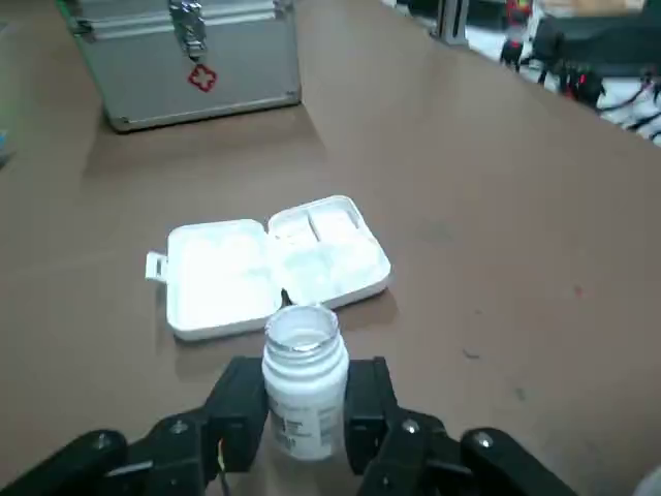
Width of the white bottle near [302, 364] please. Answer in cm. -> 2.7 cm.
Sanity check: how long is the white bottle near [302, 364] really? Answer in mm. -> 55 mm.
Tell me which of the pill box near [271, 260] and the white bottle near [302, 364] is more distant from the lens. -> The pill box.
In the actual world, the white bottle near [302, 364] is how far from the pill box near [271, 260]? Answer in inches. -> 7.3 in.
